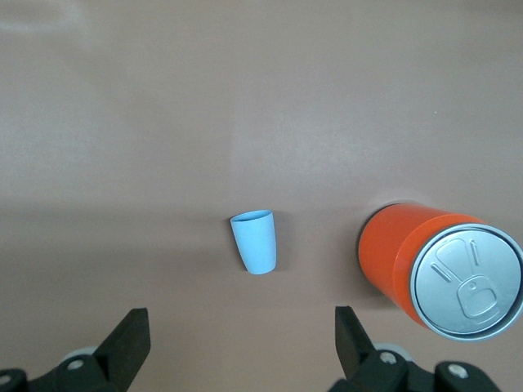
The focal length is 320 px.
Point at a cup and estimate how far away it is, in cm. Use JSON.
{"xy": [253, 226], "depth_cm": 55.3}
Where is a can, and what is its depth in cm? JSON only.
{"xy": [447, 267], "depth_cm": 42.3}
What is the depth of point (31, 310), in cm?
62.0
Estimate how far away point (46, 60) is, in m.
0.580
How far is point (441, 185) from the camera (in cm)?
61.2
